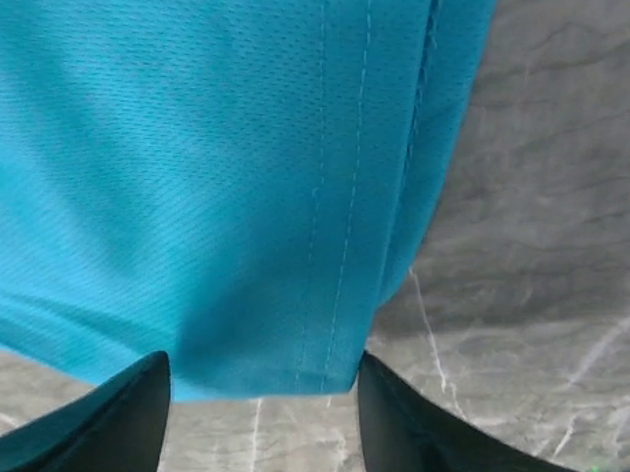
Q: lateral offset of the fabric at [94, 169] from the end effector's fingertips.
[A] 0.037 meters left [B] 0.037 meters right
A
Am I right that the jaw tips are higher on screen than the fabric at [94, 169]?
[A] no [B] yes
A
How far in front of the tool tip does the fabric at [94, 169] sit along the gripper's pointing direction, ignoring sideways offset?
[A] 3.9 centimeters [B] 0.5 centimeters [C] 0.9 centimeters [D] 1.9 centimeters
D
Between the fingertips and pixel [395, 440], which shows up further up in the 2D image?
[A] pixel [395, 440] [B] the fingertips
B
